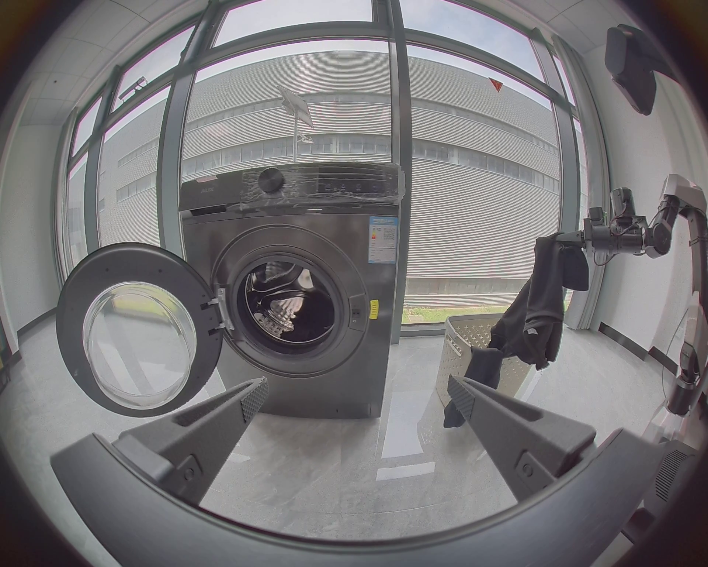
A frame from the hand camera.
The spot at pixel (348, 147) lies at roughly 911 millimetres from the camera.
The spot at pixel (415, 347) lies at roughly 1092 millimetres from the camera.
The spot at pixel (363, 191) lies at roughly 398 millimetres from the camera.
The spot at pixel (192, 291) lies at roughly 393 millimetres from the camera.
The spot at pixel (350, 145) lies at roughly 907 millimetres from the camera.
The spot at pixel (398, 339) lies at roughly 1125 millimetres from the camera.
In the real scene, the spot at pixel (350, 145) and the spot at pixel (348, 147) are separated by 15 millimetres, point to point.
